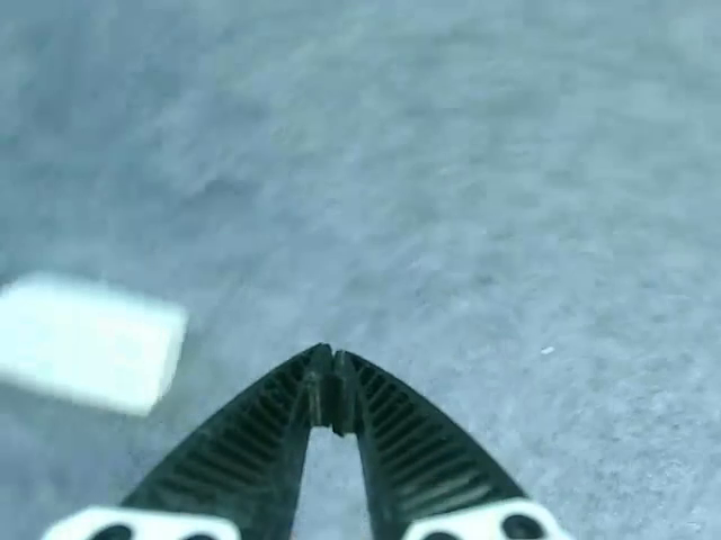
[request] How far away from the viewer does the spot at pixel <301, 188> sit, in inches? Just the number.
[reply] 5.9
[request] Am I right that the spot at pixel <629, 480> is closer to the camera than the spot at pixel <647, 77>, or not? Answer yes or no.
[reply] no
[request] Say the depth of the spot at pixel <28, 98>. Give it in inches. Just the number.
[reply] 5.5
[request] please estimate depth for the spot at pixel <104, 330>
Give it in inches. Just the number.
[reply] 6.3
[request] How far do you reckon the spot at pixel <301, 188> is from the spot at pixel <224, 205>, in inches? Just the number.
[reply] 0.9
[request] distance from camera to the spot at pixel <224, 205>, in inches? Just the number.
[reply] 5.9
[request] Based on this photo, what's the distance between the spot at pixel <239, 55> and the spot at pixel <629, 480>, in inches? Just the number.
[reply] 7.6
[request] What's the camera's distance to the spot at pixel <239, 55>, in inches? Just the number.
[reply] 5.5
